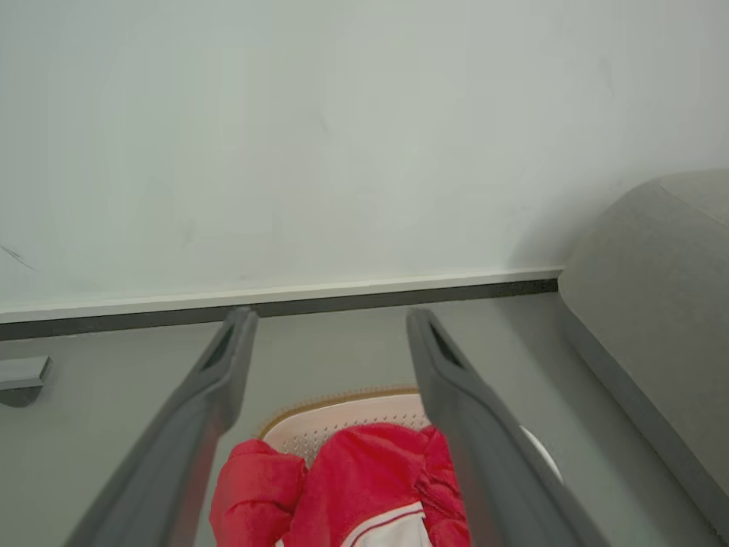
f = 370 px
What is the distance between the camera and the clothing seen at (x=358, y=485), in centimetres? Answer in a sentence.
The clothing seen at (x=358, y=485) lies at roughly 39.7 centimetres from the camera.
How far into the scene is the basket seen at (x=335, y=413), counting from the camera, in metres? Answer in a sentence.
Looking through the camera, the basket seen at (x=335, y=413) is about 0.425 metres away.
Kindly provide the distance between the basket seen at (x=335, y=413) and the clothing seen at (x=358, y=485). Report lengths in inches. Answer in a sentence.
distance from the basket seen at (x=335, y=413) to the clothing seen at (x=358, y=485) is roughly 3.2 inches
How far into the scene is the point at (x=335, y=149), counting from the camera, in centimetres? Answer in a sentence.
From the lens, the point at (x=335, y=149) is about 54.7 centimetres away.
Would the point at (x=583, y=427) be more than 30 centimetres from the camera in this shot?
yes
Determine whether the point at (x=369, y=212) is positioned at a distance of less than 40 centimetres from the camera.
no
